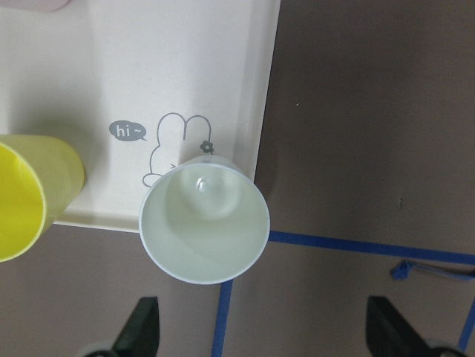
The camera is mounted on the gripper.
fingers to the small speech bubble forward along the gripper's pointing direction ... 12.0 cm
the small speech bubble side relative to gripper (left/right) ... left
